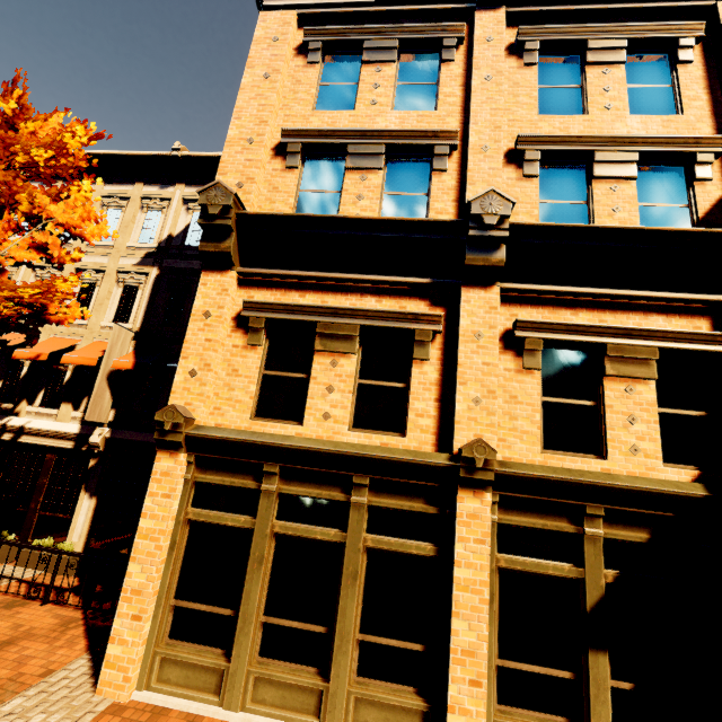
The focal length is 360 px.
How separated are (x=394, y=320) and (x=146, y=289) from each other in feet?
31.7

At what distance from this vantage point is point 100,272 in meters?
12.6

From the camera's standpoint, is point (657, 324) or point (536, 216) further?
point (536, 216)

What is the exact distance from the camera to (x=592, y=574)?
17.1ft

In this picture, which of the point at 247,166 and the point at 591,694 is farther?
the point at 247,166

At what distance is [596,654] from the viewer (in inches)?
195

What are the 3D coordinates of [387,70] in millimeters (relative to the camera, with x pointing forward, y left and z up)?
(8281, -608, 6664)

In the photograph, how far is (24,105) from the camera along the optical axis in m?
6.94

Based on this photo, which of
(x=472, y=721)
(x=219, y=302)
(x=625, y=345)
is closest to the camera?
(x=472, y=721)

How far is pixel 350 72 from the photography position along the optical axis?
8531 millimetres

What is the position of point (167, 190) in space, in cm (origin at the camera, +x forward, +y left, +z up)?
(1317, 706, 624)

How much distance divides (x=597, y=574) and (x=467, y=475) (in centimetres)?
227

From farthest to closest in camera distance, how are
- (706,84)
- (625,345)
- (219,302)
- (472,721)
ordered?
(706,84), (219,302), (625,345), (472,721)

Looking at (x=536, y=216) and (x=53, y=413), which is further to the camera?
(x=53, y=413)

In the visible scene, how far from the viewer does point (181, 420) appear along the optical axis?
19.6ft

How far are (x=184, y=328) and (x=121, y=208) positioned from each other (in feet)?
19.0

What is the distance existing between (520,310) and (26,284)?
853 cm

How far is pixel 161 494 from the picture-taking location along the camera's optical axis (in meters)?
5.95

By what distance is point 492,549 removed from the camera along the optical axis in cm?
541

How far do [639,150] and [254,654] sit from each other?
36.5 ft

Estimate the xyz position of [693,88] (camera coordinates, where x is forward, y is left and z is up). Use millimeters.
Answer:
(7457, -6863, 5628)

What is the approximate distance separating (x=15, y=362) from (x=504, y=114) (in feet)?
52.8

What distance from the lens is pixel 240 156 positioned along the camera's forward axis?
25.2 ft
